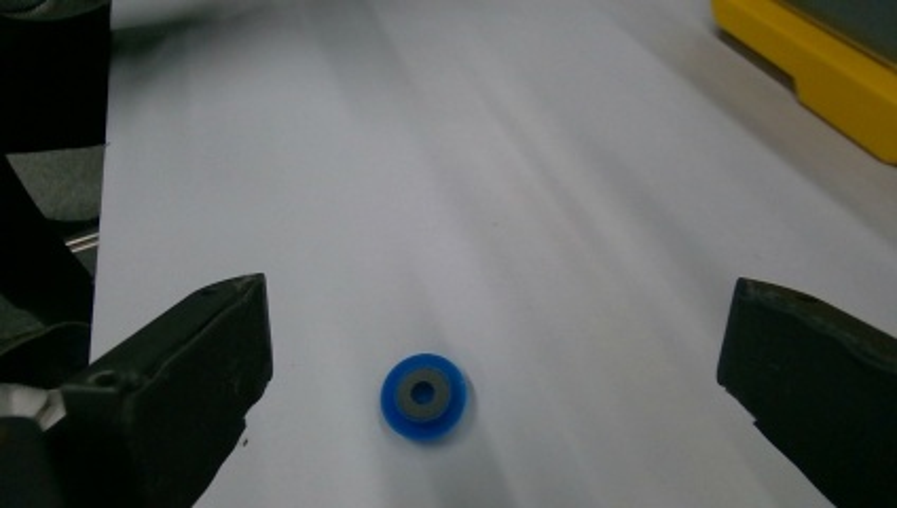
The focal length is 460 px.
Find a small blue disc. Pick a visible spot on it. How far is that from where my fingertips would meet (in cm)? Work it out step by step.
Where the fingertips would meet: pixel (484, 280), depth: about 11.2 cm
Small blue disc: pixel (424, 386), depth: about 16.0 cm
Ahead = object depth - fingertip depth = 16.0 - 11.2 = 4.8 cm
Right of the fingertips: about -1.7 cm
Down from the fingertips: about 3.9 cm
Total distance = sqrt(ahead^2 + right^2 + down^2) = sqrt(4.8^2 + (-1.7)^2 + 3.9^2) = 6.4 cm
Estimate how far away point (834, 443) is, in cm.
6.1
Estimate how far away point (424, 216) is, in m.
0.206
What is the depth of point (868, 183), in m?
0.195
